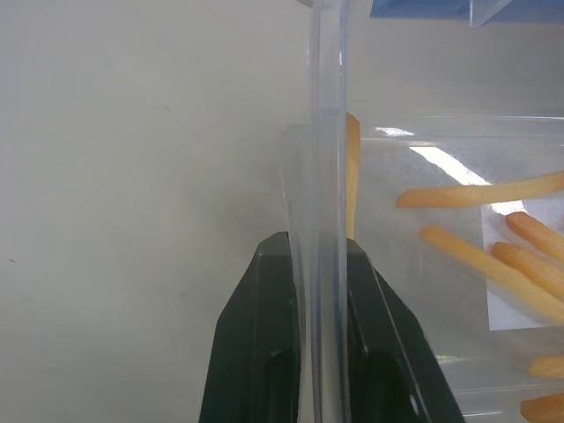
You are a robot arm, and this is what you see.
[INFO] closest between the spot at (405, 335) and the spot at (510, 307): spot at (405, 335)
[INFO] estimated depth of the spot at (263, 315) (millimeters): 63
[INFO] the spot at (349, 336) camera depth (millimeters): 65
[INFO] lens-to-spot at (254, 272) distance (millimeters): 74
